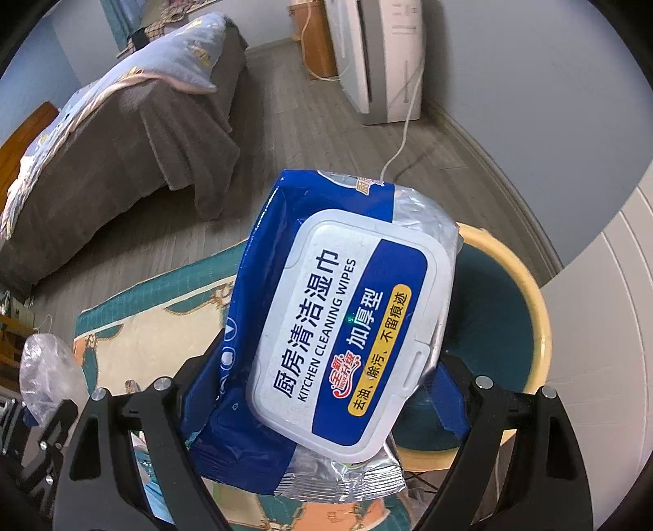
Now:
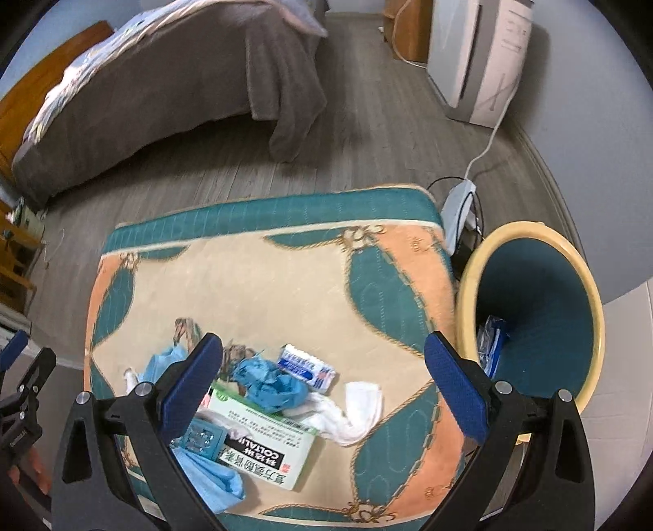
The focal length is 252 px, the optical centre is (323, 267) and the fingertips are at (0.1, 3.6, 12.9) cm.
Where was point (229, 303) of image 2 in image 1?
[153, 364]
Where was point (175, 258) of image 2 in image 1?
[117, 335]
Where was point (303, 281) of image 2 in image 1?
[195, 338]
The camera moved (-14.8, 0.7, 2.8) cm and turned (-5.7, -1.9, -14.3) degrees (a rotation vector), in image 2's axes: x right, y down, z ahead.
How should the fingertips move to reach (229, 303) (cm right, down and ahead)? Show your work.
Same point in image 1: (153, 364)
Lens distortion: too large to triangulate
Depth by eye ~ 26.2 cm
Right of the camera ~ -10.3 cm
Down from the camera ~ 4.0 cm
From the fingertips = (right, down, depth) - fingertips = (-10.3, 4.0, 26.2) - (0.1, 3.6, 12.9) = (-10.4, 0.4, 13.3) cm
Between the fingers? no
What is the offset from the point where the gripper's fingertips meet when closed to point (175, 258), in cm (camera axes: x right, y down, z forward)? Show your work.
Same point in image 1: (117, 335)
Lens distortion: too large to triangulate
Depth by eye ~ 28.7 cm
Right of the camera ~ -19.3 cm
Down from the camera ~ -1.1 cm
From the fingertips = (right, down, depth) - fingertips = (-19.3, -1.1, 28.7) - (0.1, 3.6, 12.9) = (-19.4, -4.7, 15.8) cm
Between the fingers? no
